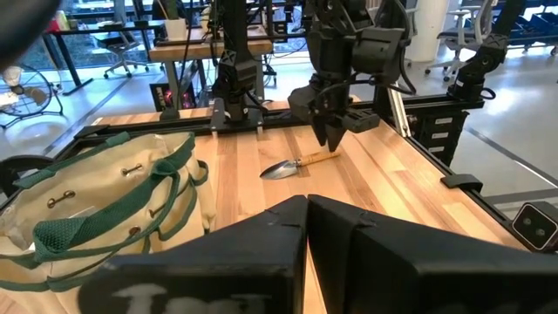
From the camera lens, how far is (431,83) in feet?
10.967

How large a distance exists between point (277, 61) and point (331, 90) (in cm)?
345.9

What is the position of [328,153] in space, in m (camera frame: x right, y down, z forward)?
(0.095, -0.012, 0.569)

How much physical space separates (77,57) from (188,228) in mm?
4601

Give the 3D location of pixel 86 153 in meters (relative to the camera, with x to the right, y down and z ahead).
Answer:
(-0.221, -0.008, 0.318)

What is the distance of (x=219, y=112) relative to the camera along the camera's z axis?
2.333 feet

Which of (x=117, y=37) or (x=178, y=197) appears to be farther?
(x=117, y=37)

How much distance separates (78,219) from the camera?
220 millimetres

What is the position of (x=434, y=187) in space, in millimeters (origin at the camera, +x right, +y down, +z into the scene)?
(256, 45, 468)

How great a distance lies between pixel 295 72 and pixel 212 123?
3.117 metres

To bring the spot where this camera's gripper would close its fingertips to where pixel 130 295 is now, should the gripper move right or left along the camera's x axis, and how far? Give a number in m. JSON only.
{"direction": "left", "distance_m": 0.029}

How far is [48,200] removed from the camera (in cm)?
27.9

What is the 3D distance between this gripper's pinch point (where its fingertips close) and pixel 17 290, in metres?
0.279

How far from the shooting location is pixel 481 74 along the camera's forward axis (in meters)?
0.692

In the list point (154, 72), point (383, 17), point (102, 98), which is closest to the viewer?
point (383, 17)

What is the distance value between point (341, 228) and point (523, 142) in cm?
288.3

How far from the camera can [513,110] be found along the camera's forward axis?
9.011 feet

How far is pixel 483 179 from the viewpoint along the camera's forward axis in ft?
6.045

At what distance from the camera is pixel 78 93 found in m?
3.690

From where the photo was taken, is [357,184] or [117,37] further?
[117,37]

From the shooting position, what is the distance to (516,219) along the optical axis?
1.194 ft

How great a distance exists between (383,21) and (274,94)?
2.411m

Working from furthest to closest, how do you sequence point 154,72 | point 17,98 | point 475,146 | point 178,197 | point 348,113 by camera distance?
point 154,72, point 17,98, point 475,146, point 348,113, point 178,197

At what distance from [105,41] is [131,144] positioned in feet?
13.640

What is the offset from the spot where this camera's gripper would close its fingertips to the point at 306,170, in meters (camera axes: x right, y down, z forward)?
(0.038, 0.001, 0.420)

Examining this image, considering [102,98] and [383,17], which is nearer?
[383,17]

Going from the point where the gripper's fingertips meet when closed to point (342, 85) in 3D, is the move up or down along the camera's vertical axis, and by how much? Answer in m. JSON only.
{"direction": "up", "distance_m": 0.137}
